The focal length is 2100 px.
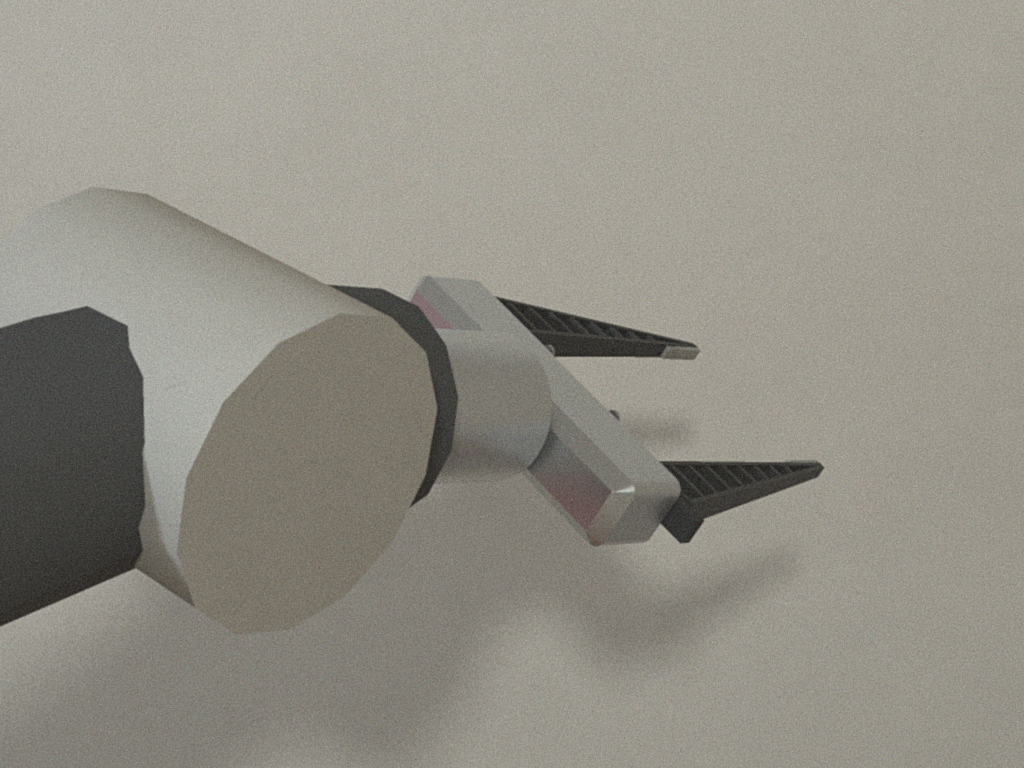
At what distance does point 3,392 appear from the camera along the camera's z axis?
1.594 feet

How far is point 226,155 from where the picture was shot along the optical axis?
2.947ft

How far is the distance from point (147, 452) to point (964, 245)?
539 mm

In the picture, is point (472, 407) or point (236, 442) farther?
point (472, 407)

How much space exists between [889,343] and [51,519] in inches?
22.26

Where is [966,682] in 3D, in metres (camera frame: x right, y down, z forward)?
(0.235, 0.155, 1.085)

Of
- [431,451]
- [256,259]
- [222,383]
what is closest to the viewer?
[222,383]

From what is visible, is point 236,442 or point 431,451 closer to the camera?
point 236,442

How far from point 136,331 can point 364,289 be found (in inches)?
3.88

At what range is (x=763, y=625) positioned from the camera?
3.464 ft

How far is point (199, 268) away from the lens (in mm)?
530

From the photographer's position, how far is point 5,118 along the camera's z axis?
2.893ft

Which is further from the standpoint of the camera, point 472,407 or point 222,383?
point 472,407

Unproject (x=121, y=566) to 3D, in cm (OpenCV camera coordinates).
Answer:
(-9.7, 4.5, 51.9)

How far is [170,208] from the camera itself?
0.573 m

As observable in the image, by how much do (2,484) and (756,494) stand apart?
31.0cm

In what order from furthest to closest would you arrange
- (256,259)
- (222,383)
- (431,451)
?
(431,451) → (256,259) → (222,383)

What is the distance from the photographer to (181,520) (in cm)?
49.8

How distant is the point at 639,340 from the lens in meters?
0.763

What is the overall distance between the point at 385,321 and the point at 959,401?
1.724ft

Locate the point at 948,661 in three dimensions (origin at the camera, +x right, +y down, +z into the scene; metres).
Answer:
(0.224, 0.143, 1.077)

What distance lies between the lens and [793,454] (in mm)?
1002

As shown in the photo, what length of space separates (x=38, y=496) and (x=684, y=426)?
54.2cm
